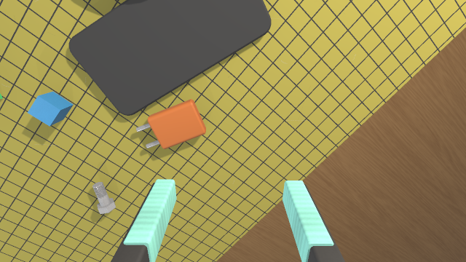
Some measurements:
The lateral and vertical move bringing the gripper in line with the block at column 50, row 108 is 15.3 cm left and 1.7 cm up.
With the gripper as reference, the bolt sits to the left.
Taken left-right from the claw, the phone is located 5.7 cm left.
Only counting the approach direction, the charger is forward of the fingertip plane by 10.1 cm.
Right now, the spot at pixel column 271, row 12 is 15.9 cm from the gripper tips.
